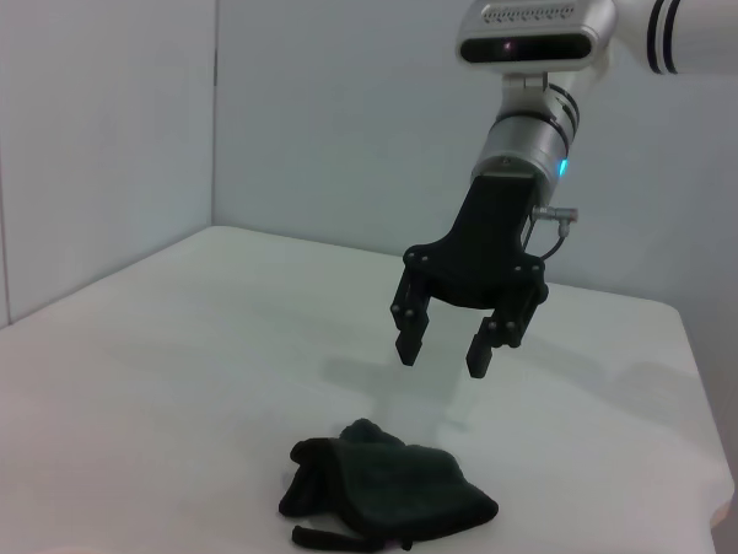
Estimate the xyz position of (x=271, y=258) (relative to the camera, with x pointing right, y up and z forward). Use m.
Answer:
(-0.117, 0.022, 0.895)

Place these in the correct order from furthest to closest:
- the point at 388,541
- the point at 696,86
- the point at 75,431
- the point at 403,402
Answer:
the point at 696,86, the point at 403,402, the point at 75,431, the point at 388,541

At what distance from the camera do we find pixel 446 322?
766 mm

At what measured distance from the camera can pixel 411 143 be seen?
0.896 meters

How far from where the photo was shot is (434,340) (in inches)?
28.28

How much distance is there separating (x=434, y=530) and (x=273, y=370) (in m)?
0.230

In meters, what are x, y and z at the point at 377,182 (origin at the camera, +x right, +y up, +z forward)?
(0.011, 0.117, 0.923)

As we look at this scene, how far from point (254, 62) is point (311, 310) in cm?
34.5

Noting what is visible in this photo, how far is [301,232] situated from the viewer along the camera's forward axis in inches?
38.34

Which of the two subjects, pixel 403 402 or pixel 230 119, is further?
pixel 230 119

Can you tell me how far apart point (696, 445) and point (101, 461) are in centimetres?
43.6

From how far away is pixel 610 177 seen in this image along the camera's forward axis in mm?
856

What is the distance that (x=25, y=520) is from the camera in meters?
0.419

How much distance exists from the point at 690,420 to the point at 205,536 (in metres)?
0.407

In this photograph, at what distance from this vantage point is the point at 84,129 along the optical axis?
2.295 feet

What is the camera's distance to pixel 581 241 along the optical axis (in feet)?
2.914

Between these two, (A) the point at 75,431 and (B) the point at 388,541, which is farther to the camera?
(A) the point at 75,431

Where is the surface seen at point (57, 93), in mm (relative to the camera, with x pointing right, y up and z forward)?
(-271, 159, 654)

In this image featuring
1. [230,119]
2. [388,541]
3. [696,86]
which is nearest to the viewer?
[388,541]

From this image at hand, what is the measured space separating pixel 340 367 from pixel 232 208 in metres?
0.414

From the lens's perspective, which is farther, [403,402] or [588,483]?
[403,402]

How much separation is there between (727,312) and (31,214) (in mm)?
739

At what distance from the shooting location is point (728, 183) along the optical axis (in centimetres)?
82.4
